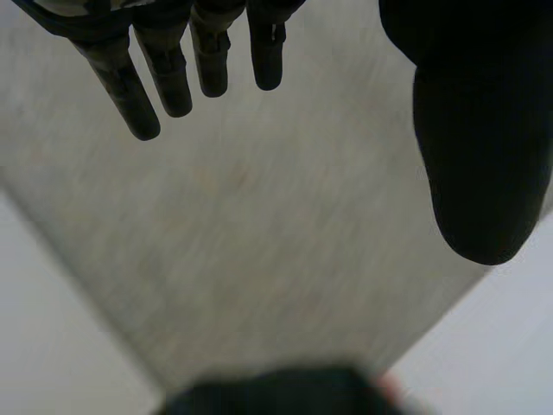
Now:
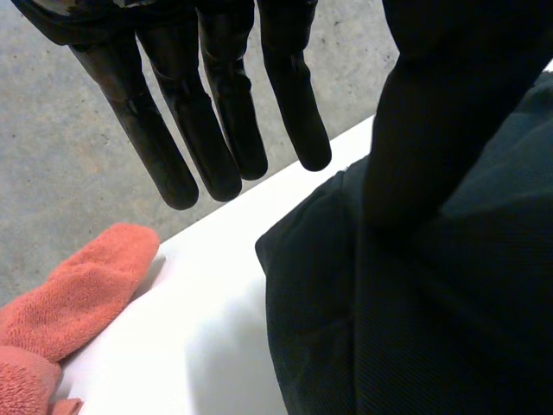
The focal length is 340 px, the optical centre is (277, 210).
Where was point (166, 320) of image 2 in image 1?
out of view
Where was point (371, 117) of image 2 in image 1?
[542, 223]
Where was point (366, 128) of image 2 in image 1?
[549, 240]
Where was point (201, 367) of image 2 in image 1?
out of view
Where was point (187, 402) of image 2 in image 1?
out of view
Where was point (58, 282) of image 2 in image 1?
out of view
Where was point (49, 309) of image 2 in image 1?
out of view
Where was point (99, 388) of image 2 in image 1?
out of view
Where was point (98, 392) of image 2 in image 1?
out of view
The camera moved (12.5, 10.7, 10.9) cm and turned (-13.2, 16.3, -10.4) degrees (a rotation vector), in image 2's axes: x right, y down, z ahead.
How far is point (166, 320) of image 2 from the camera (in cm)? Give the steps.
Same point in image 1: out of view, so can't triangulate
Estimated depth ≈ 26.3 cm
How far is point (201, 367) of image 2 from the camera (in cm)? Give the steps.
Same point in image 1: out of view, so can't triangulate
Estimated depth ≈ 19.3 cm
